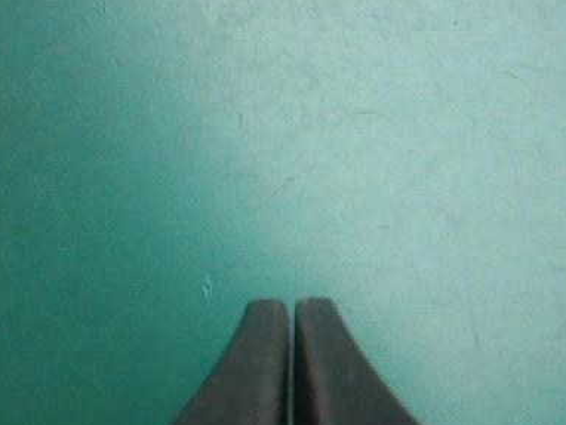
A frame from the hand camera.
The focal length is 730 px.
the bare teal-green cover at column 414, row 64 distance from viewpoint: 29 cm.
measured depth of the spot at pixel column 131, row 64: 29 cm.
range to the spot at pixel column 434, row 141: 29 cm.
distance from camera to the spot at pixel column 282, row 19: 29 cm.
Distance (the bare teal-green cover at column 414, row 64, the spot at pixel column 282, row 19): 6 cm.
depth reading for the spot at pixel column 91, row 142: 29 cm.
